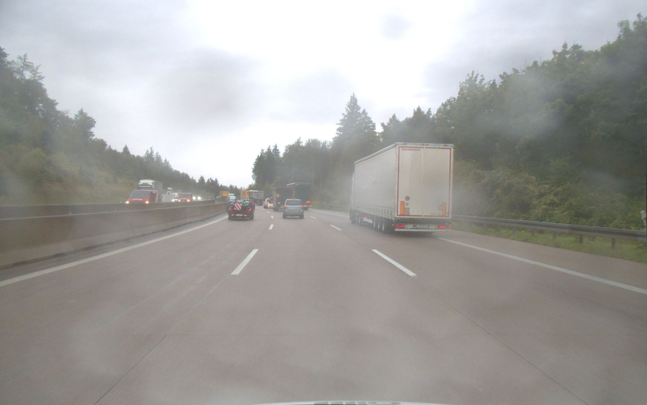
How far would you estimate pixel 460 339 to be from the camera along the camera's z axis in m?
6.19

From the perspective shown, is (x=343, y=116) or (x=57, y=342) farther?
(x=343, y=116)

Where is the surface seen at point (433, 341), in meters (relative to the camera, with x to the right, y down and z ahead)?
(1.16, 1.50, 6.01)

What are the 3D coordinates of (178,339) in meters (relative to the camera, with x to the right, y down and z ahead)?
(-1.67, 1.48, 6.04)

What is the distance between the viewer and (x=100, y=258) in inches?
575

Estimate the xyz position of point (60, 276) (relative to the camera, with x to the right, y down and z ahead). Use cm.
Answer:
(-536, 147, 1084)

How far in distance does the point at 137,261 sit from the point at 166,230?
13.1 metres

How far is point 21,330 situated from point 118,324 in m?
1.06

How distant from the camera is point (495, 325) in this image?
6828 millimetres

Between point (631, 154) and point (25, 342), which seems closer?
point (25, 342)

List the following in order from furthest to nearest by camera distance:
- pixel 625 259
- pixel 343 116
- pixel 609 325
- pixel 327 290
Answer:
pixel 343 116, pixel 625 259, pixel 327 290, pixel 609 325

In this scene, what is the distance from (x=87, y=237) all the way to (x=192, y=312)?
10427 millimetres

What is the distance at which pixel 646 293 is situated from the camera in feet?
30.4

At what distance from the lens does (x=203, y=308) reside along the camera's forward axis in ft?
25.6

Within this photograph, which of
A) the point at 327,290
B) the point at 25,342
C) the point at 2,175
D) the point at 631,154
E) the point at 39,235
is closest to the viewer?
the point at 25,342

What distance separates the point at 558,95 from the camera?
49872 mm

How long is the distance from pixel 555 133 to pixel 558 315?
141ft

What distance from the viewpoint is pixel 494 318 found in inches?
286

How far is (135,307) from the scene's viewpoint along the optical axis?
25.8ft

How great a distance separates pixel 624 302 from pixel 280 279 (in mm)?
6043

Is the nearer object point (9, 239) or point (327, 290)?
point (327, 290)

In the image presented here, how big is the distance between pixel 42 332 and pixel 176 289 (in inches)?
127

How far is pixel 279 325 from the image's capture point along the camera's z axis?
22.1ft
